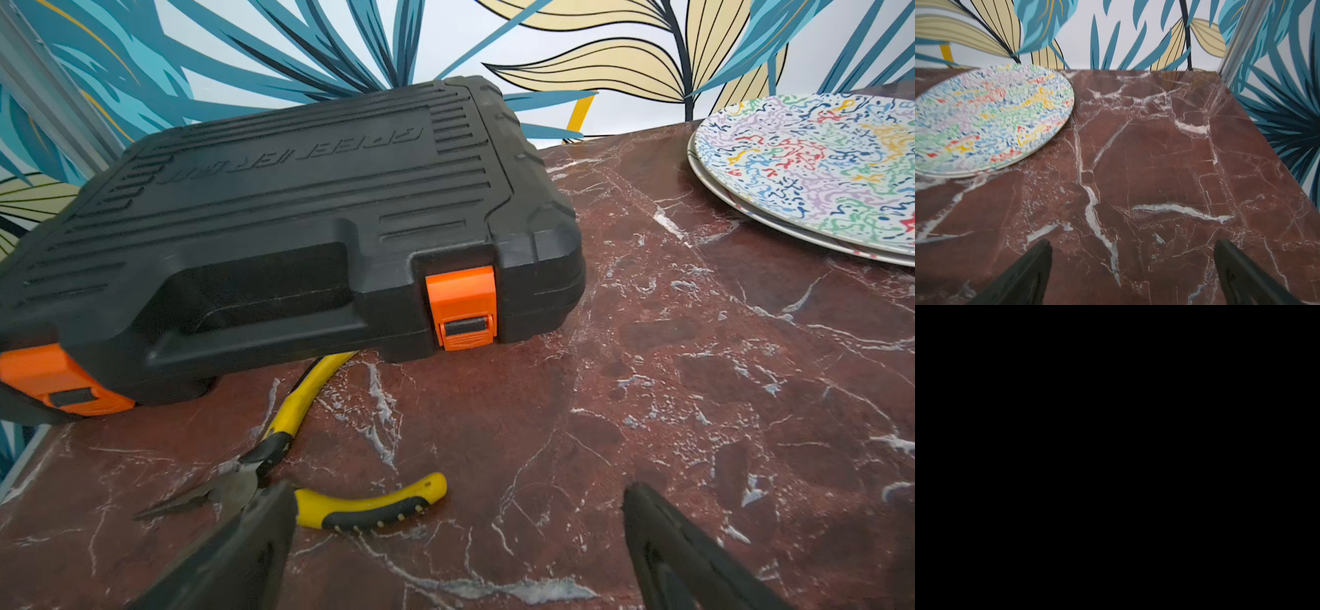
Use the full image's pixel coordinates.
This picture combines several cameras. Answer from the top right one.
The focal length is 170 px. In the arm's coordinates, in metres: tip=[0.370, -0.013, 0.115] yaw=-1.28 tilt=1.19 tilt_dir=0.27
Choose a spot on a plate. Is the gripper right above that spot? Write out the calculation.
Plate: pixel (980, 121)
Spot straight below the gripper: (1126, 277)
Error right in the image: about -0.249 m
Error up in the image: about 0.191 m
Image right, in the arm's axes = (cos(yaw), sin(yaw)) = (cos(-1.28), sin(-1.28)) = (0.287, -0.958)
Image up, in the arm's axes = (-sin(yaw), cos(yaw)) = (0.958, 0.287)
Move = error right * image right + error up * image up = -0.249 * (0.287, -0.958) + 0.191 * (0.958, 0.287) = (0.112, 0.293) m
Goal = tip + move = (0.370, -0.013) + (0.112, 0.293) = (0.482, 0.280) m
Length of the move = sqrt(0.112^2 + 0.293^2) = 0.314 m
Lined up (within 0.02 m)? 0.314 >= 0.02, so no
